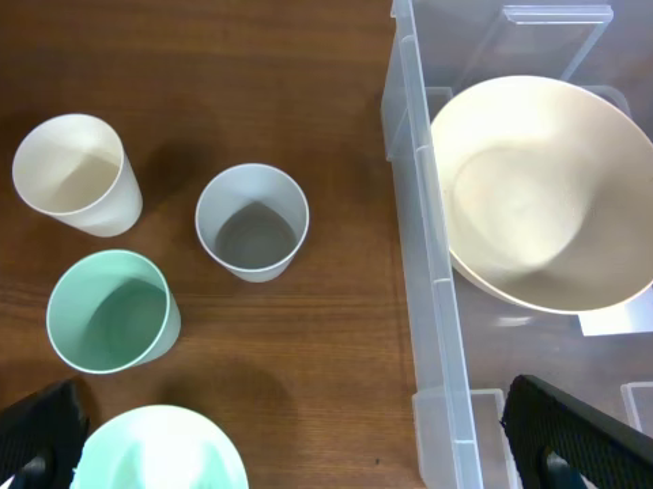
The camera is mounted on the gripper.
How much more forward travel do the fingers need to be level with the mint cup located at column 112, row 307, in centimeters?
21.7 cm from the fingertips.
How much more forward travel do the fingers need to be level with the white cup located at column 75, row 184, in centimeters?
27.2 cm from the fingertips.
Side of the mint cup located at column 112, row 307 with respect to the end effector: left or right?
Hmm, left.
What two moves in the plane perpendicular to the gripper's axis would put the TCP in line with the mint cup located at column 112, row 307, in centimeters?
The in-plane displacement from the gripper axis to the mint cup located at column 112, row 307 amounts to 14.7 cm to the left and 12.4 cm down.
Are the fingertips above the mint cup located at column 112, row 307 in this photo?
No.
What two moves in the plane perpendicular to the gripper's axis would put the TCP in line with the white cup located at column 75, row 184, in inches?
Shift 7.2 in to the left and 1.6 in down.
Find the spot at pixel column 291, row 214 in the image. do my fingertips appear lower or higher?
The fingertips are lower in the image.
